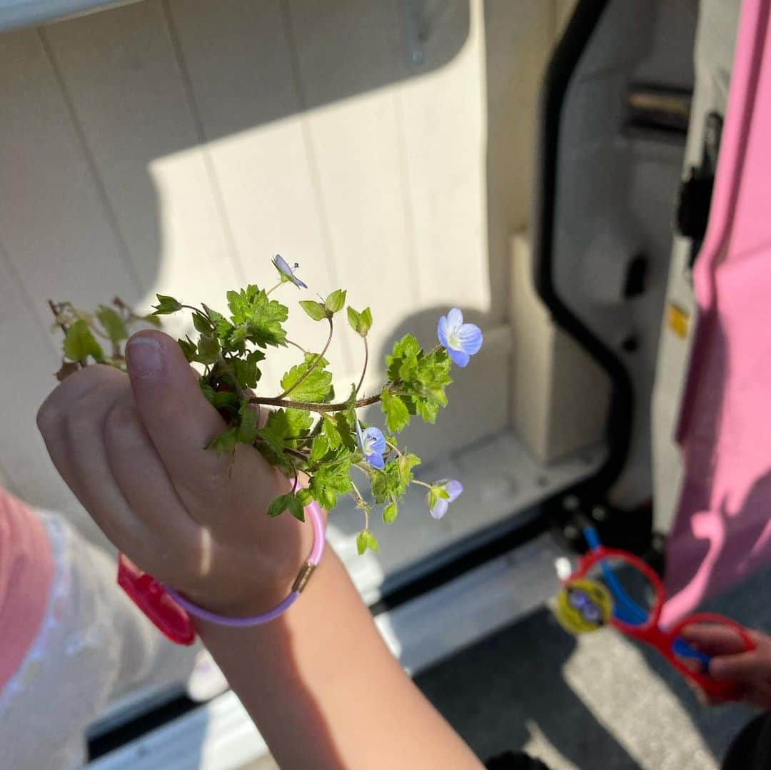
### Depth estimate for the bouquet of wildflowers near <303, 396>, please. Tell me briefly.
Close to 0.254 m.

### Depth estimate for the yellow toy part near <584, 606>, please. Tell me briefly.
Close to 0.554 m.

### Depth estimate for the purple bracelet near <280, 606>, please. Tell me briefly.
Close to 0.301 m.

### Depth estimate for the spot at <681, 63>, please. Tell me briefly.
Close to 0.431 m.

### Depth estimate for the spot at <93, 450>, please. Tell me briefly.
Close to 0.263 m.

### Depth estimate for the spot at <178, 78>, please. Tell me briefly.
Close to 0.387 m.

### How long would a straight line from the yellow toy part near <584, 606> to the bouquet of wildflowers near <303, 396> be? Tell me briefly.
roughly 0.343 m

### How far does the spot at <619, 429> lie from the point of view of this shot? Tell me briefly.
That's 0.584 m.

